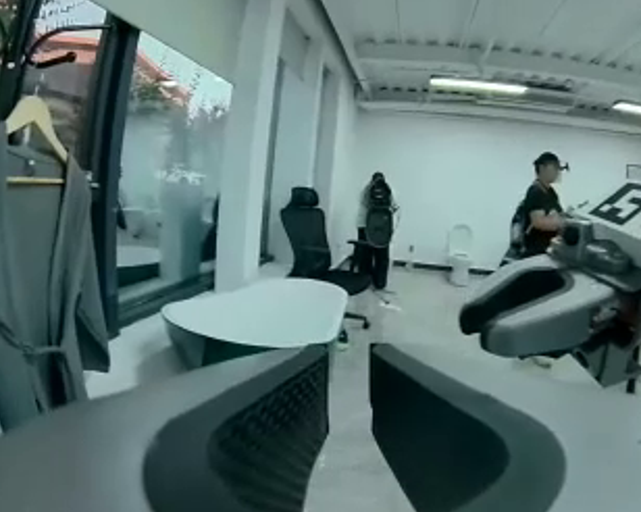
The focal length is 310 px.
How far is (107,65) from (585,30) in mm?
3558

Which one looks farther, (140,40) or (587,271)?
(140,40)

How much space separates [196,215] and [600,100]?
16.026 feet

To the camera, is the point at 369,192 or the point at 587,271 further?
the point at 369,192

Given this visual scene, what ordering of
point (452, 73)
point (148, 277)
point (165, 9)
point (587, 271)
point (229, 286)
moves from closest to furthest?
point (587, 271) < point (165, 9) < point (148, 277) < point (229, 286) < point (452, 73)

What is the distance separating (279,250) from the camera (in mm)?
2836

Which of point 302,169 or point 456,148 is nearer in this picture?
point 302,169

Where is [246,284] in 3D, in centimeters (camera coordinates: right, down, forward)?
(-44.4, 17.4, 190.4)

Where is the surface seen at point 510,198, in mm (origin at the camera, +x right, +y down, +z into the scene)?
(2603, -713, 3788)

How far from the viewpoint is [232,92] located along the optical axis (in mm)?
1690

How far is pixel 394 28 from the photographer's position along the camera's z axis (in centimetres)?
251.8

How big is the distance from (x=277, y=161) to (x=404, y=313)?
1.848 meters

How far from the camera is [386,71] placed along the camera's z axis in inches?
134.79

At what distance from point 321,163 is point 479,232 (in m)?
2.401

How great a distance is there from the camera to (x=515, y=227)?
2.325m

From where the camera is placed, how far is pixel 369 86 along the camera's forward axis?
3831mm

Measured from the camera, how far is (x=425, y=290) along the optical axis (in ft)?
11.985

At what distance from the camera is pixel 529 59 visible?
2445 mm

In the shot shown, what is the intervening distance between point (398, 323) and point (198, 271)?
170.4 cm

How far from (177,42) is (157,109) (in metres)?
0.343

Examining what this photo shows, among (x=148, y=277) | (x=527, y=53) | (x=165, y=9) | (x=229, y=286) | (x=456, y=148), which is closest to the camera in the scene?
(x=165, y=9)

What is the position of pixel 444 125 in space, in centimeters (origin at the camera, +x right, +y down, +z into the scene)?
(171.0, -176.6, 385.4)

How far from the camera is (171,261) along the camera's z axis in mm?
1765
